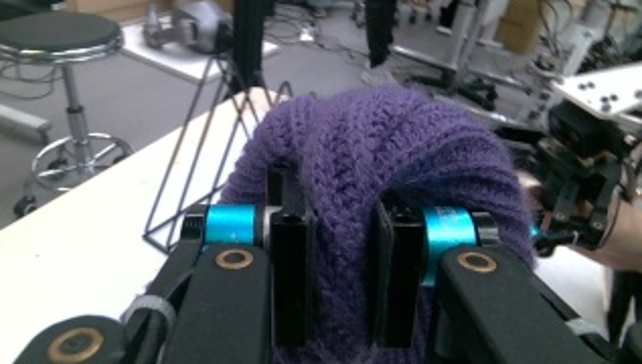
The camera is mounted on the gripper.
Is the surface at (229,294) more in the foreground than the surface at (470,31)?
yes

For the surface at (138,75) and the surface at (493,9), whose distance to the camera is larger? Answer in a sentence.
Of the surface at (138,75) and the surface at (493,9), the one sitting further away is the surface at (493,9).

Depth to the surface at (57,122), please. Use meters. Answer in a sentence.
The camera is separated from the surface at (57,122) by 1.73 meters.

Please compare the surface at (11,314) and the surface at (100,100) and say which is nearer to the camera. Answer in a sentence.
In the comparison between the surface at (11,314) and the surface at (100,100), the closer to the camera is the surface at (11,314).

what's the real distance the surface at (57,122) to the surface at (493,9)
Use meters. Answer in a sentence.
The vector from the surface at (57,122) to the surface at (493,9) has a length of 2.51 meters.

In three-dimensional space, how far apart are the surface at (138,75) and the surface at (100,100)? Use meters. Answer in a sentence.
Measured in 3D, the distance from the surface at (138,75) to the surface at (100,100) is 0.32 meters.

